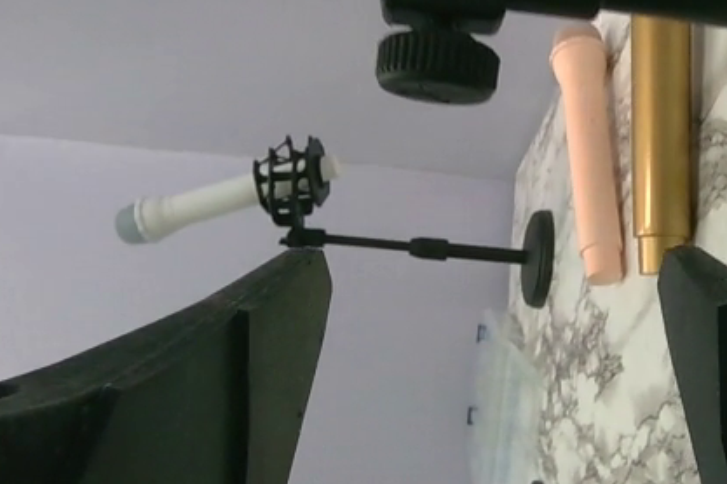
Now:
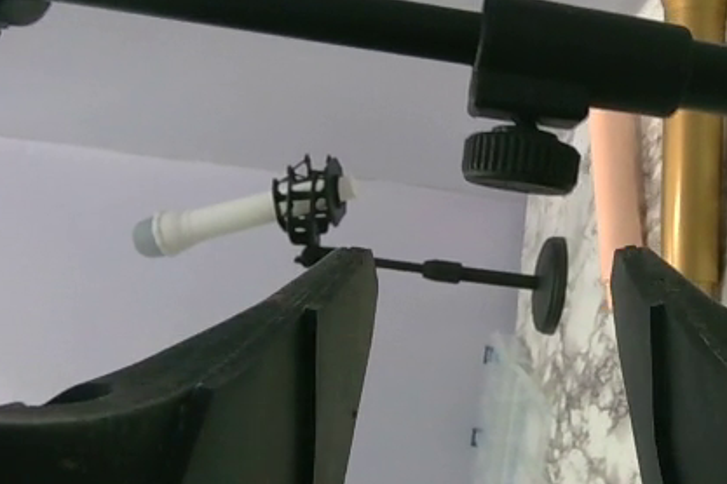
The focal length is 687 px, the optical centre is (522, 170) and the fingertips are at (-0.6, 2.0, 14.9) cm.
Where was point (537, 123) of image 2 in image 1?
[452, 24]
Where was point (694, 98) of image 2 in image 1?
[618, 0]
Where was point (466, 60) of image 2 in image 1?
out of view
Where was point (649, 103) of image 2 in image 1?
[568, 2]
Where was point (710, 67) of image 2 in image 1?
out of view
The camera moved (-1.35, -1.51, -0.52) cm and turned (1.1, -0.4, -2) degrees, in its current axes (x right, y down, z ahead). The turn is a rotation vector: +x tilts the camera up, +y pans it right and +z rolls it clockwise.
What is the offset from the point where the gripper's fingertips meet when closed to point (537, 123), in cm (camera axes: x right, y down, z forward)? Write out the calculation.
Match in image 1: (452, 24)
Lens distortion: small
Without the rotation = (452, 24) rotated by (-1.1, 0.4, 2) degrees = (462, 36)
Shift in y = 36 - 123 = -87 px
Pixels from centre = 36 - 170 = -134 px
Depth = (focal length × move down - pixels from centre × move ahead) / shift = (687 × (-1.51) - (-134) × (-0.52)) / (-87) = (-1037.37 - 69.68) / (-87) = -1107.05 / (-87) = 12.7 cm
Right of the camera = (x - centre x) × depth / focal length = (537 - 522) × 12.7 / 687 = 0.3 cm
Down from the camera = (y - centre y) × depth / focal length = (123 - 170) × 12.7 / 687 = -0.9 cm
Offset = (right, down, depth) - fingertips = (0.3, -0.9, 12.7) - (-0.6, 2.0, 14.9) = (0.9, -2.9, -2.2) cm
Would the fingertips close on that exact spot? no
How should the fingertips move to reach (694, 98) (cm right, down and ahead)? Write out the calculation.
Match in image 1: (618, 0)
Lens distortion: small
Without the rotation = (618, 0) rotated by (-1.1, 0.4, 2) degrees = (628, 17)
Shift in y = 17 - 98 = -81 px
Pixels from centre = 17 - 170 = -153 px
Depth = (focal length × move down - pixels from centre × move ahead) / shift = (687 × (-1.51) - (-153) × (-0.52)) / (-81) = (-1037.37 - 79.56) / (-81) = -1116.93 / (-81) = 13.8 cm
Right of the camera = (x - centre x) × depth / focal length = (694 - 522) × 13.8 / 687 = 3.5 cm
Down from the camera = (y - centre y) × depth / focal length = (98 - 170) × 13.8 / 687 = -1.4 cm
Offset = (right, down, depth) - fingertips = (3.5, -1.4, 13.8) - (-0.6, 2.0, 14.9) = (4.1, -3.4, -1.1) cm
Would the fingertips close on that exact spot? no
